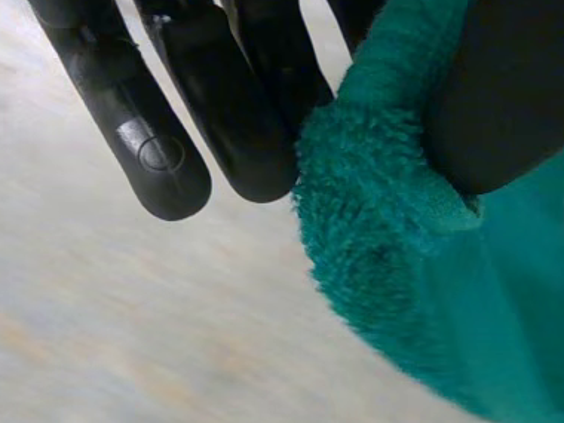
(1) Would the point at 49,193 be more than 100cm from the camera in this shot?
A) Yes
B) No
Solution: B
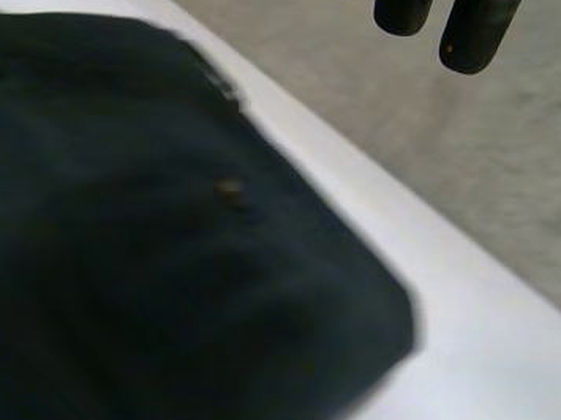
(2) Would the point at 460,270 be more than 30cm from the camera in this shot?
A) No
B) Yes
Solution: B
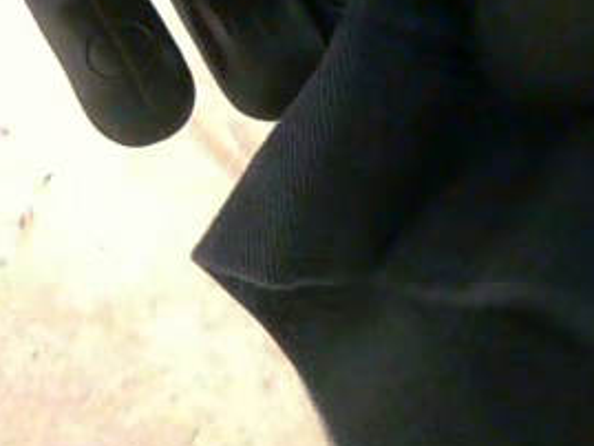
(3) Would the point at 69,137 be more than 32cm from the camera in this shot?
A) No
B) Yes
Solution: B
